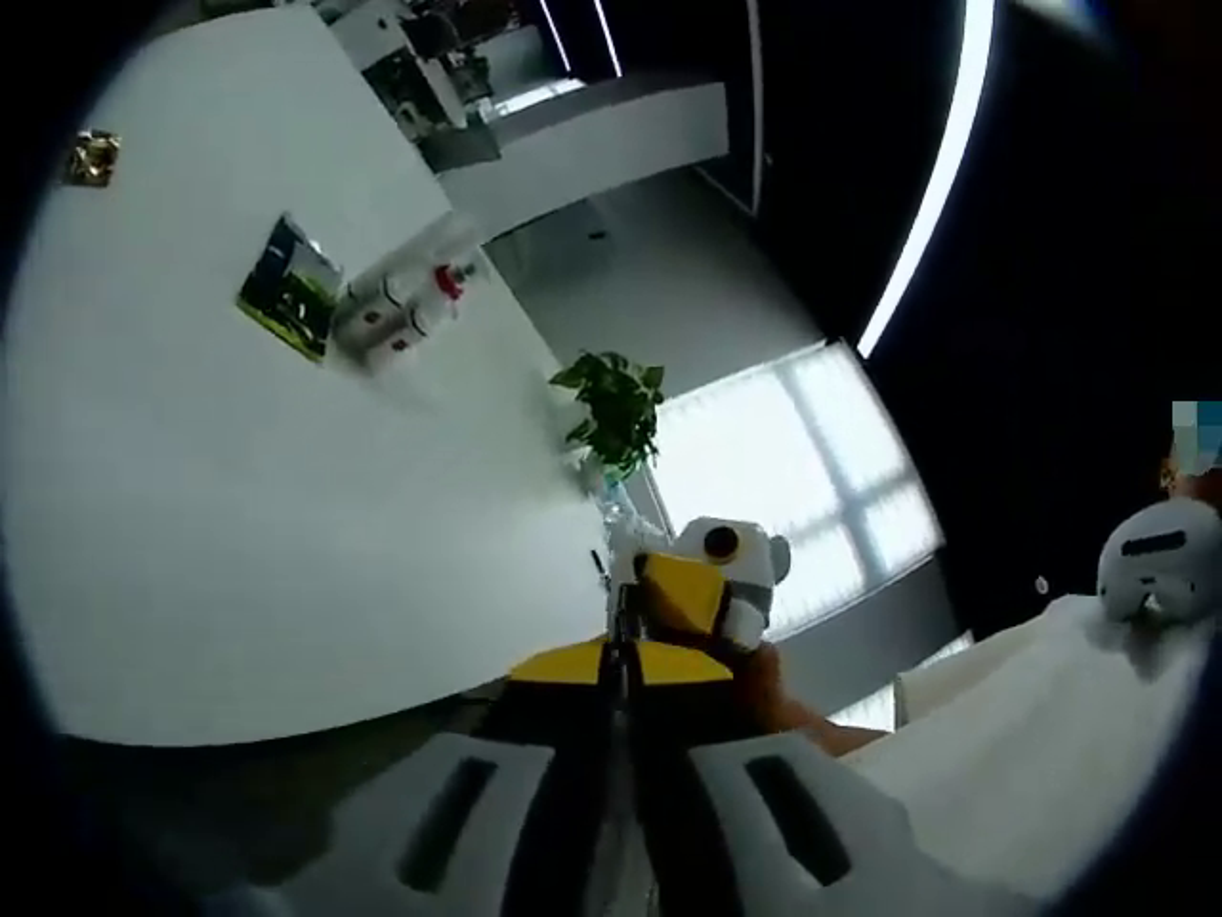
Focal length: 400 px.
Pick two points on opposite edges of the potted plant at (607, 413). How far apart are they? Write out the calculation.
Real size ~ 41.6 cm
Edges: (607, 352), (607, 476)
Apparent size = 476 - 352 = 124 px
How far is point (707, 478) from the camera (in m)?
2.59
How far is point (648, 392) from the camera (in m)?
1.27
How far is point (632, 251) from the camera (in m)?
3.12
